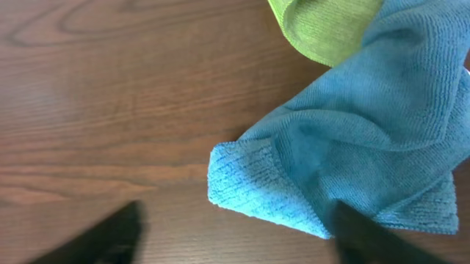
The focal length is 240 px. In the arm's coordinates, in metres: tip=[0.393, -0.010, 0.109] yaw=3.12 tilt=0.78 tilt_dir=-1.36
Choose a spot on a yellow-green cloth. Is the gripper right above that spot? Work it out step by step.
Yellow-green cloth: pixel (324, 25)
Spot straight below the gripper: (257, 214)
Gap right in the image ≈ 0.062 m
Gap up in the image ≈ 0.158 m
Image right, in the arm's axes = (cos(yaw), sin(yaw)) = (cos(3.12), sin(3.12)) = (-1.000, 0.022)
Image up, in the arm's axes = (-sin(yaw), cos(yaw)) = (-0.022, -1.000)
Move = gap right · image right + gap up · image up = 0.062 · (-1.000, 0.022) + 0.158 · (-0.022, -1.000) = (-0.065, -0.157) m
Target = tip + move = (0.393, -0.010) + (-0.065, -0.157) = (0.328, -0.167) m
Distance to move = √((-0.065)² + (-0.157)²) = 0.170 m
Lined up (within 0.02 m)? 0.170 ≥ 0.02, so no
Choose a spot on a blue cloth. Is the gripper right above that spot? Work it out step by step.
Blue cloth: pixel (363, 144)
Spot straight below the gripper: (257, 214)
Gap right in the image ≈ 0.081 m
Gap up in the image ≈ 0.052 m
Image right, in the arm's axes = (cos(yaw), sin(yaw)) = (cos(3.12), sin(3.12)) = (-1.000, 0.022)
Image up, in the arm's axes = (-sin(yaw), cos(yaw)) = (-0.022, -1.000)
Move = gap right · image right + gap up · image up = 0.081 · (-1.000, 0.022) + 0.052 · (-0.022, -1.000) = (-0.082, -0.050) m
Target = tip + move = (0.393, -0.010) + (-0.082, -0.050) = (0.311, -0.060) m
Distance to move = √((-0.082)² + (-0.050)²) = 0.096 m
Lined up (within 0.02 m)? 0.096 ≥ 0.02, so no
